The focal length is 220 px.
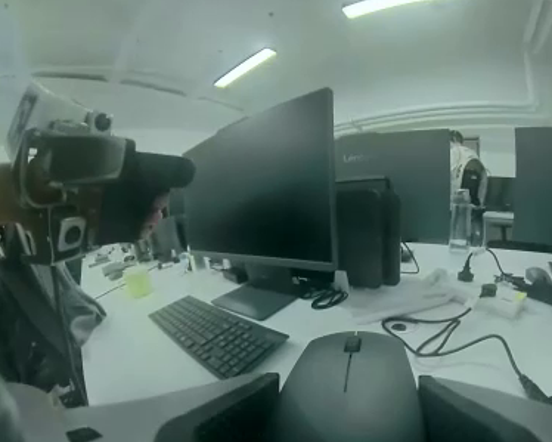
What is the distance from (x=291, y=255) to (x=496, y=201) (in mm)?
3215

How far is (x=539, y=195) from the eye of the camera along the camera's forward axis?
329mm

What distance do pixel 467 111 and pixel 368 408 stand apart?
3.38 metres

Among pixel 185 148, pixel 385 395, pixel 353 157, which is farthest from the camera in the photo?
pixel 185 148

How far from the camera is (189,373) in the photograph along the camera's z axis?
33.2cm

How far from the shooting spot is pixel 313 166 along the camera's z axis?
15.48 inches

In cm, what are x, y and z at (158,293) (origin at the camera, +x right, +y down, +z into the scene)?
(-43.4, 23.9, 78.5)

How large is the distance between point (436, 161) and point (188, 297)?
0.81m

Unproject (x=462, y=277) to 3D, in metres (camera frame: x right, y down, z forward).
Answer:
(0.440, 0.121, 0.396)

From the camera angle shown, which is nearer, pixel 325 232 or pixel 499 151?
pixel 325 232

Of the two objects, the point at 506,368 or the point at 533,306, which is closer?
the point at 506,368

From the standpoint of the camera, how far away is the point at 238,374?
0.29m

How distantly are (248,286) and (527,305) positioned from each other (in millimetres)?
750

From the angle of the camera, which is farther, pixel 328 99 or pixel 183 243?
pixel 183 243

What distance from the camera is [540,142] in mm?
314

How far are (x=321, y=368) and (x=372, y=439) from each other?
1.73 inches

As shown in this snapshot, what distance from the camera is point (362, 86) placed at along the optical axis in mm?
3058

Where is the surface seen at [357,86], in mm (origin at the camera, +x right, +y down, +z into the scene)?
(1099, -2099, 3108)

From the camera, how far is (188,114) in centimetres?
420.0

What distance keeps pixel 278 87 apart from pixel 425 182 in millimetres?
4289

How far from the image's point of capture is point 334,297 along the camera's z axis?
50.8cm

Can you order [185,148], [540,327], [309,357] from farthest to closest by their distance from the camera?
[185,148] > [540,327] > [309,357]

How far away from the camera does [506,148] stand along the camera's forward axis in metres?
1.99
